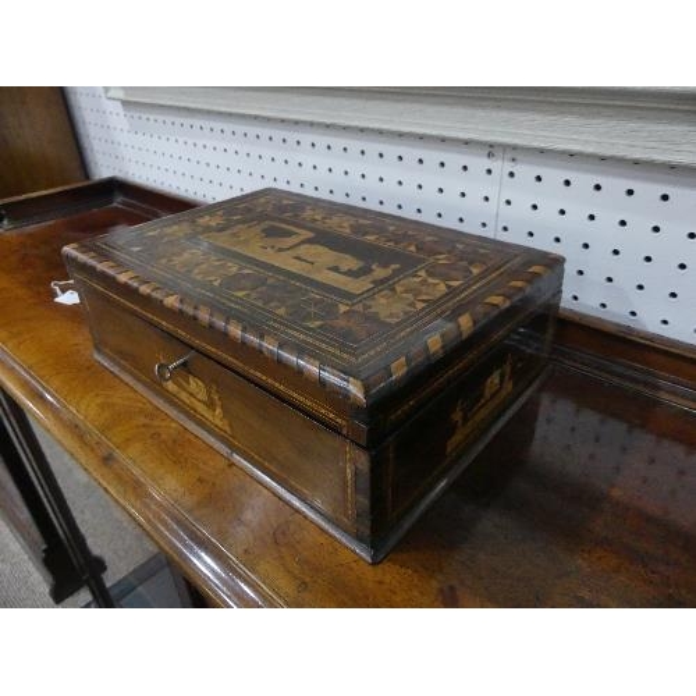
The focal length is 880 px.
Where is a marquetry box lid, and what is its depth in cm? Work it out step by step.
Position in the image: (323, 298)
Edges: (68, 265), (557, 290)
Apparent size = √((557 − 68)² + (290 − 265)²) = 490 px
Physical size ≈ 37.0 cm
Depth = focal length × physical size ÷ apparent size = 880 × 37.0 ÷ 490 = 66.4 cm
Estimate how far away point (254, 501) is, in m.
0.648
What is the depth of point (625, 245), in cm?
71.4
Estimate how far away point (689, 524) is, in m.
0.610
